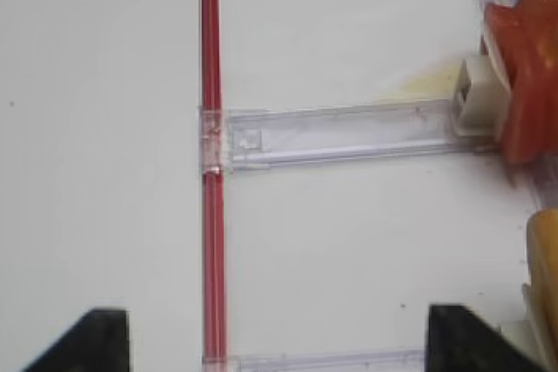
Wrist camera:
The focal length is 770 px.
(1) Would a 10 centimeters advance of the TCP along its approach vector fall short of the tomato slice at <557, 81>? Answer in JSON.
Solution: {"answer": true}
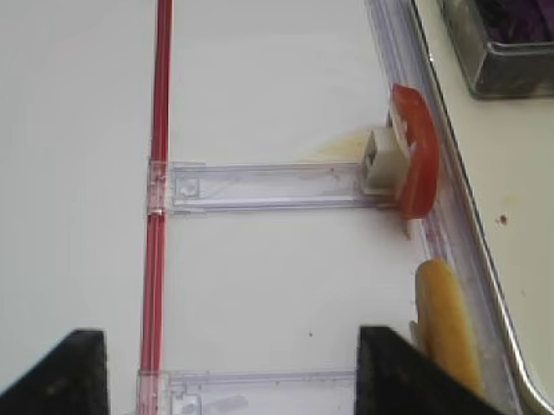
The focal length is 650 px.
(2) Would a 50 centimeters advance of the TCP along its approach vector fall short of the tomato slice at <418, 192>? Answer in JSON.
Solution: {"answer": false}
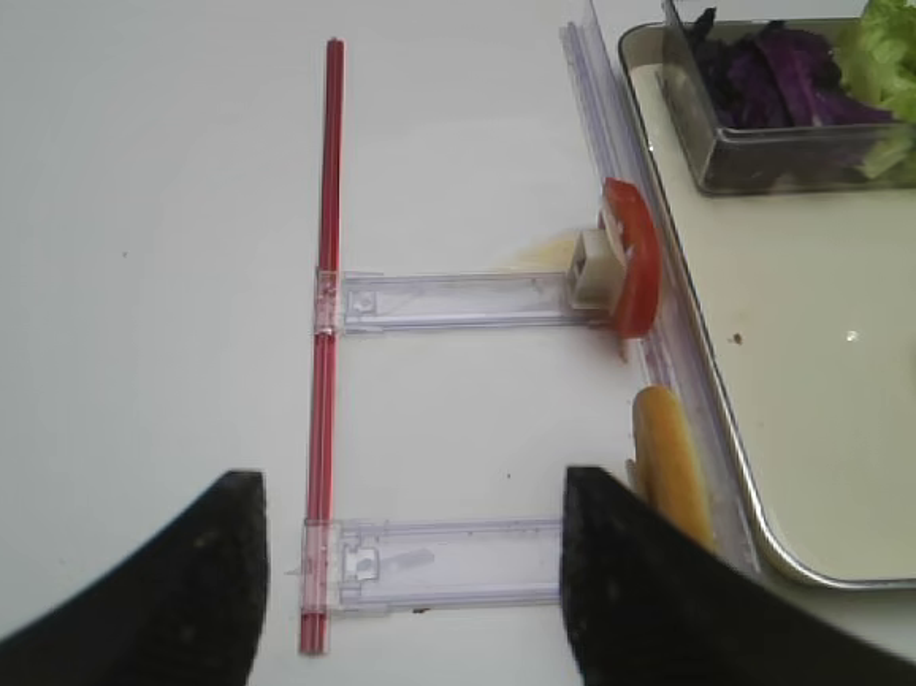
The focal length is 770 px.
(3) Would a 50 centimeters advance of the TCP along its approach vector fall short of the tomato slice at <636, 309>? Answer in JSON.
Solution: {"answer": false}
